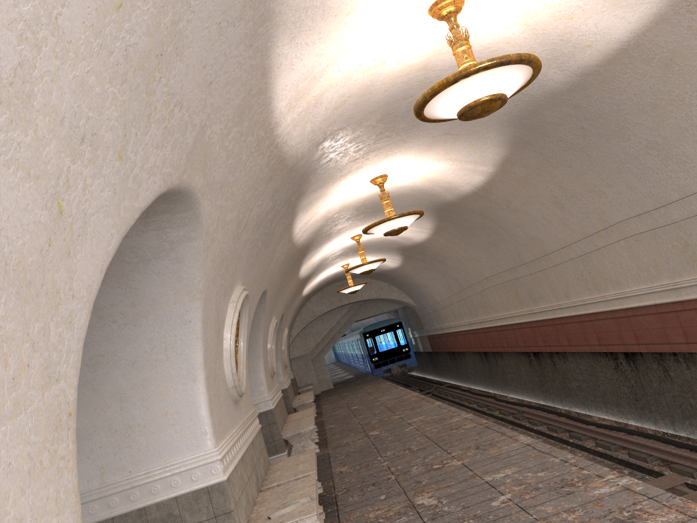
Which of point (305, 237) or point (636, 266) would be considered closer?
point (636, 266)

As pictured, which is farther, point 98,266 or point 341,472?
point 341,472

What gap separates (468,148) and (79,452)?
6.19 metres

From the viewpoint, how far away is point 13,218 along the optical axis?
1.71m

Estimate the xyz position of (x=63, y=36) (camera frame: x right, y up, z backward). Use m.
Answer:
(-0.83, 0.66, -1.76)

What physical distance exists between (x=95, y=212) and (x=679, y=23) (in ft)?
15.8

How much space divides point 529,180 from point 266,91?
5.94 meters

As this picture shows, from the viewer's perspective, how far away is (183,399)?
4795mm

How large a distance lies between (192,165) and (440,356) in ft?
69.0

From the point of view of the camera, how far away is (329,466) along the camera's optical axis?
9.18 metres

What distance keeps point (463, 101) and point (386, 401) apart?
1155cm

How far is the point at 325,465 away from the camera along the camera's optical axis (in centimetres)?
933

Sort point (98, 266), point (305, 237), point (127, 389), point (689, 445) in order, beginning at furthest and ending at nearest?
1. point (305, 237)
2. point (689, 445)
3. point (127, 389)
4. point (98, 266)

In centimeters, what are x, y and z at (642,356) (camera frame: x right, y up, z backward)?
(444, -143, -911)

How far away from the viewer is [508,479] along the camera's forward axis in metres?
5.86

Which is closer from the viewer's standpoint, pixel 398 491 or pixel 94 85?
pixel 94 85

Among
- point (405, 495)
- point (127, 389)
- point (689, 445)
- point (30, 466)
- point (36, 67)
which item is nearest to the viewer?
point (36, 67)

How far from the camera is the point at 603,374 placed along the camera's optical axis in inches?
415

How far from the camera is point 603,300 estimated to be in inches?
375

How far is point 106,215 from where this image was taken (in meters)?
2.42

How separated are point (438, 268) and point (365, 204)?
6449mm

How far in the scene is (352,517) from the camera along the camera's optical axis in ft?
20.3

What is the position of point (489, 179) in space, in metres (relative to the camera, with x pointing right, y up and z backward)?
(2.23, 1.30, -9.59)
